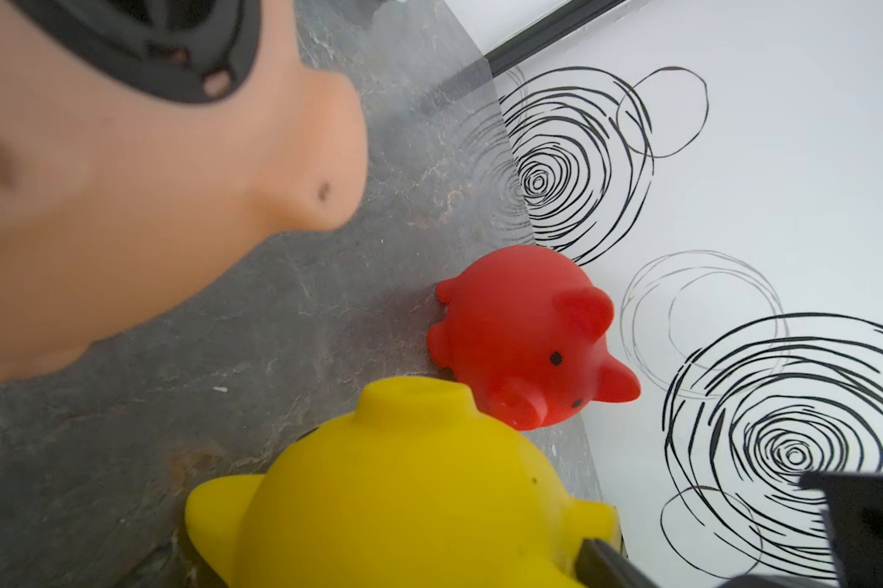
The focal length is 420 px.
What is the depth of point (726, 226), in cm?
59.1
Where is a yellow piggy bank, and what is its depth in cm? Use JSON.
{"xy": [393, 554], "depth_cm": 8.3}
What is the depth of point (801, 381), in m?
0.55
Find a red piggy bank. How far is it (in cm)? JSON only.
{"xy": [519, 337], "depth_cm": 24.2}
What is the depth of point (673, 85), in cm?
62.2
